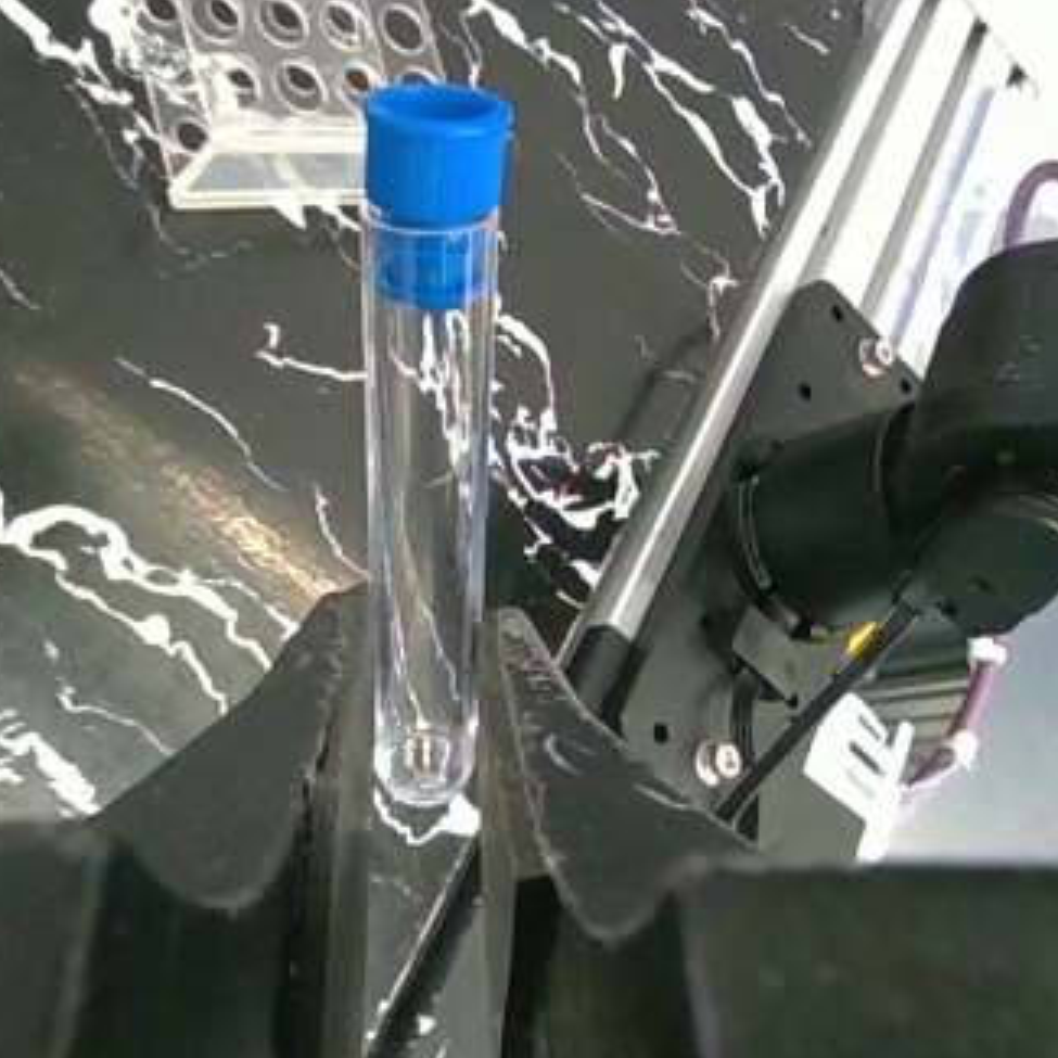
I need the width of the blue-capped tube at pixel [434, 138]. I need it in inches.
0.5 inches.
